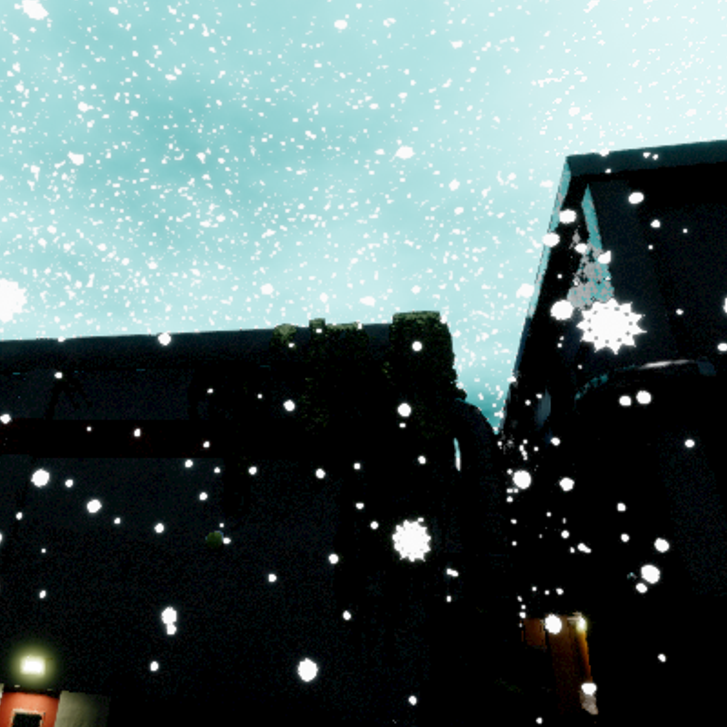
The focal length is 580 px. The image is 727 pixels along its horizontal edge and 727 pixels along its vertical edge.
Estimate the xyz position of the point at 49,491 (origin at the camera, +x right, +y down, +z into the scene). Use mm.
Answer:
(-8239, 3306, 14940)

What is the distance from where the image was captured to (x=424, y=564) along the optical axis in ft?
43.0

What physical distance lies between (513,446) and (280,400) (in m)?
29.6

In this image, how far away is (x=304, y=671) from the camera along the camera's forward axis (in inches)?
228

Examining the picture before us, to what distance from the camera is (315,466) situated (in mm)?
14063

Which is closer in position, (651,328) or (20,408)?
(651,328)

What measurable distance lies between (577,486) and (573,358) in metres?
4.69

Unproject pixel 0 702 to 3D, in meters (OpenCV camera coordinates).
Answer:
(-8.17, 7.49, 13.31)

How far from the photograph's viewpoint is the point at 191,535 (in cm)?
1416

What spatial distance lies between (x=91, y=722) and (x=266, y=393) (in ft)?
25.9

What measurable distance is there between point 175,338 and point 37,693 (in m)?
8.63

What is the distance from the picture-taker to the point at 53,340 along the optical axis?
53.9 feet

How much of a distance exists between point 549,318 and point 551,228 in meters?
5.77

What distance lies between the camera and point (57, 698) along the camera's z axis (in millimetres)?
13228

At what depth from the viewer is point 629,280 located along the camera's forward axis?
15.2m

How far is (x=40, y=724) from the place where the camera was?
13.1 meters

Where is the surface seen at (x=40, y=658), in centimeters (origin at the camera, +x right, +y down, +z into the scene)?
(-734, 658, 1340)

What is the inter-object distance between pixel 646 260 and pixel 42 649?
17118 millimetres

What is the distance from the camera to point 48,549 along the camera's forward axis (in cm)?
1439
